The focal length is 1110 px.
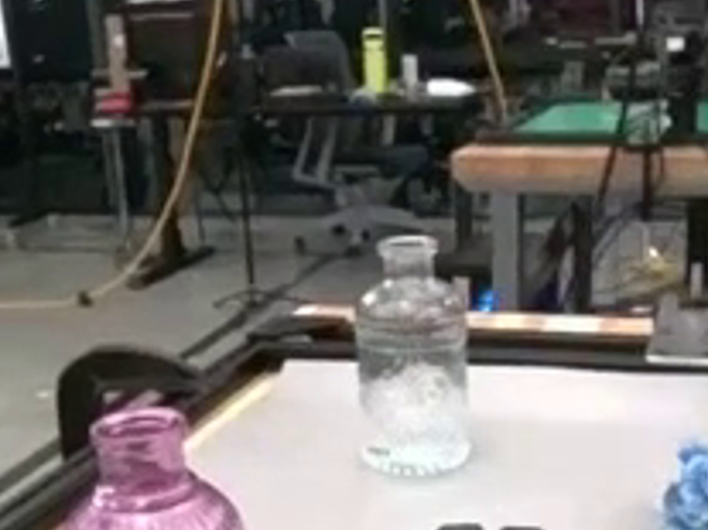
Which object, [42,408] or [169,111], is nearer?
[42,408]

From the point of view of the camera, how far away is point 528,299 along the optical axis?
2173mm

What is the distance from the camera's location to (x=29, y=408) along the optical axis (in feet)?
11.254

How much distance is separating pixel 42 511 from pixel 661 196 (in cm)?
160.1

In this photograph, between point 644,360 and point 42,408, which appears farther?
point 42,408

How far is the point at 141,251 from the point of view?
5041 mm

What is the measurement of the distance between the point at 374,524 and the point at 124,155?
4.957m

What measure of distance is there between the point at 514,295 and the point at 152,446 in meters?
1.850

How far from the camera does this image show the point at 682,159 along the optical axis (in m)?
1.999

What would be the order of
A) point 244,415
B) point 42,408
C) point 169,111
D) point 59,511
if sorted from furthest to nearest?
point 169,111 → point 42,408 → point 244,415 → point 59,511

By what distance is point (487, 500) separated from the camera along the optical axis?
57.6cm

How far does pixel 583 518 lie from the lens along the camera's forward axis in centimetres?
54.6

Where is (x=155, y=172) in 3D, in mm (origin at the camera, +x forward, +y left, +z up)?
(5293, 926, 416)

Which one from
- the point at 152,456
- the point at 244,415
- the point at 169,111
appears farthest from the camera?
the point at 169,111

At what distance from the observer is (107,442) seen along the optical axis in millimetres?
344

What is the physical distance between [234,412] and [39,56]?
493.1cm

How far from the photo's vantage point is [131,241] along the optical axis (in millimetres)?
5468

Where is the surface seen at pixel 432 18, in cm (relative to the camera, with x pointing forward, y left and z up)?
(504.1, -35.0, 107.3)

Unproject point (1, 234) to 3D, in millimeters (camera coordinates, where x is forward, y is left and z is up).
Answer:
(5849, 1826, 145)

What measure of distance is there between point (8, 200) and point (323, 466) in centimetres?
540.0

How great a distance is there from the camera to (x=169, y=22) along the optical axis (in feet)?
15.597

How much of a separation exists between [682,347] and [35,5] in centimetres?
500.4
